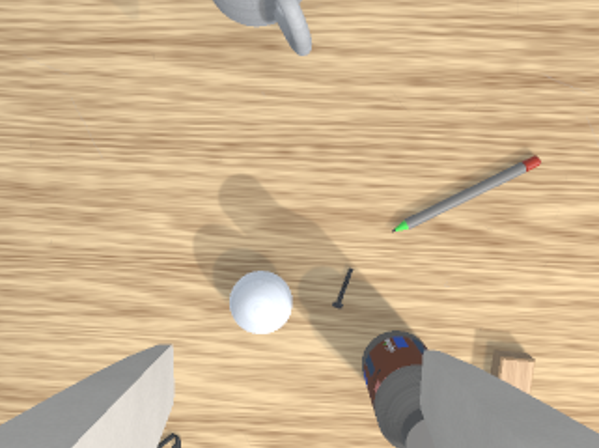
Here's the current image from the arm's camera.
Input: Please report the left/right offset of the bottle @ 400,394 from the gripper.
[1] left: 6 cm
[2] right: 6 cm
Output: 2
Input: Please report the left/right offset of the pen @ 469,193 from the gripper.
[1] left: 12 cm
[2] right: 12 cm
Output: 2
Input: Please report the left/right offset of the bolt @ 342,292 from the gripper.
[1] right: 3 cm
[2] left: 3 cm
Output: 1
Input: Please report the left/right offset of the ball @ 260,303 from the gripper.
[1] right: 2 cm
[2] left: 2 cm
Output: 2
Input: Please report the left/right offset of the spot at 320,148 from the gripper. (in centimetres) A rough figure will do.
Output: right: 2 cm
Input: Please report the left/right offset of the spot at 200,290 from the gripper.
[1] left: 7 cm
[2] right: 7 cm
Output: 1
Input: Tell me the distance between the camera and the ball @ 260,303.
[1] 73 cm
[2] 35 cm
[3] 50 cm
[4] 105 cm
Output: 2
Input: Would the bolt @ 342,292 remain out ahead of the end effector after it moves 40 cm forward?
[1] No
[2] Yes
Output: 1
